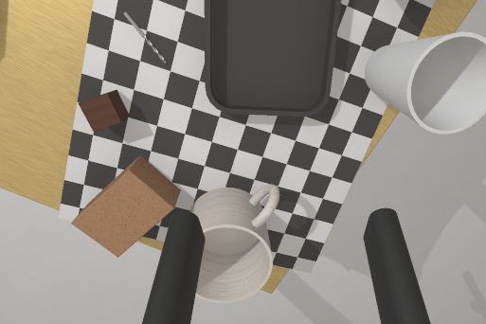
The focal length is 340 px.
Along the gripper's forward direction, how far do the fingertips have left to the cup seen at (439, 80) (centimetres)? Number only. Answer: 20.4
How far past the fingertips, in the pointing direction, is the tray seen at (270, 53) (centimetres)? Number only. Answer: 23.9
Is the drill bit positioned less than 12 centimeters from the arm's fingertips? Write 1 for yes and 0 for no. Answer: 0
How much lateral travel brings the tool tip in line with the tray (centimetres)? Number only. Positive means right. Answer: -1.0
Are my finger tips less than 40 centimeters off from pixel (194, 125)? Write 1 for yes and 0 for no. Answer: 1
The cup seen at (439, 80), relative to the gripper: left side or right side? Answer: right
